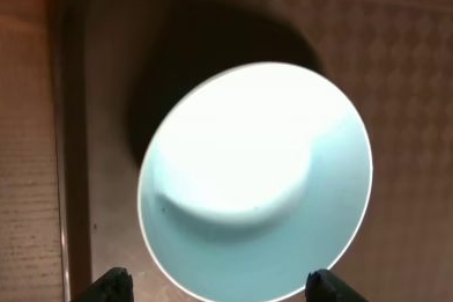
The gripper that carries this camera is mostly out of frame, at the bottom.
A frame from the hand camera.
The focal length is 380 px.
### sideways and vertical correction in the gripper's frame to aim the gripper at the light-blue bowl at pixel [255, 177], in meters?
The in-plane displacement from the gripper axis to the light-blue bowl at pixel [255, 177] amounts to 0.023 m right and 0.038 m down.

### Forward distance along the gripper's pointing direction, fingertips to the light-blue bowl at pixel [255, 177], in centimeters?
12.6 cm.

